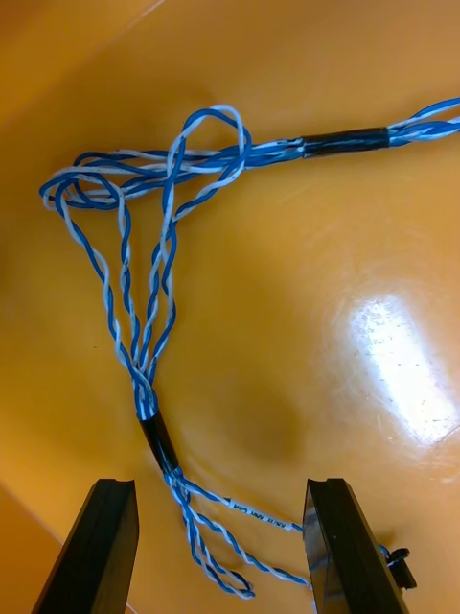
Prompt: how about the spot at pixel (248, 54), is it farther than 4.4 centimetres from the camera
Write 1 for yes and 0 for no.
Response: 1

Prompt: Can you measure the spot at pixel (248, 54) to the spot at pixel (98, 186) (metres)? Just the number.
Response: 0.045

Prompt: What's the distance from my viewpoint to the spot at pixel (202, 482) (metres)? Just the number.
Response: 0.118

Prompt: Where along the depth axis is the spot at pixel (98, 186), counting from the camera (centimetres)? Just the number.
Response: 8.9

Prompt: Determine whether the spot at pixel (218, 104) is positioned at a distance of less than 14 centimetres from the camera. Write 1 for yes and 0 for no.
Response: 1

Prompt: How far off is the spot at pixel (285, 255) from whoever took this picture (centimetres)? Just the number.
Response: 9.6

